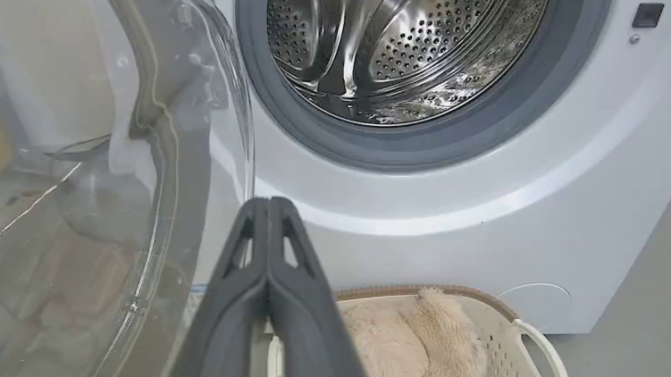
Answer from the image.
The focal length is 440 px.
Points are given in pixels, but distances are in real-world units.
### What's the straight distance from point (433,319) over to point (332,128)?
24.5 centimeters or so.

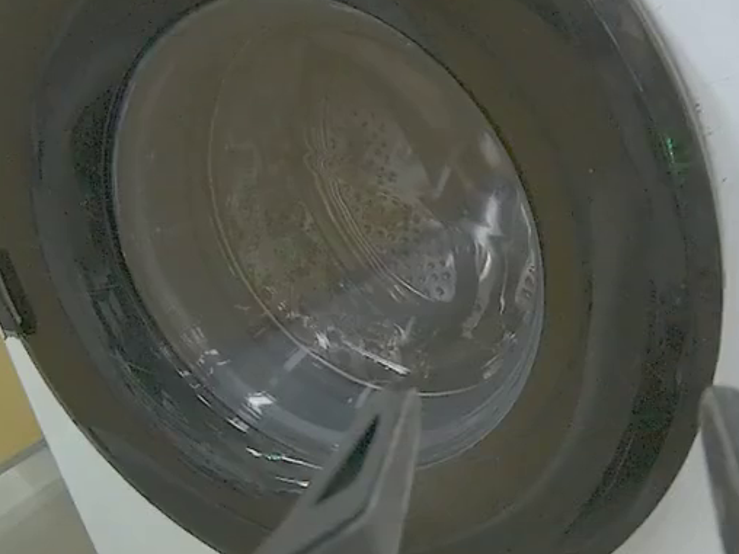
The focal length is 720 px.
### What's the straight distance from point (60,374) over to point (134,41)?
24.1 centimeters or so.

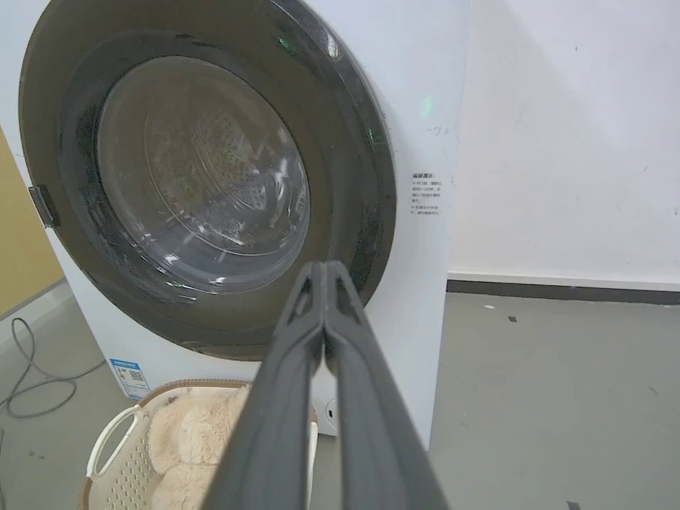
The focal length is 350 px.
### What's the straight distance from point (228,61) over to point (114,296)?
38.6 centimeters or so.

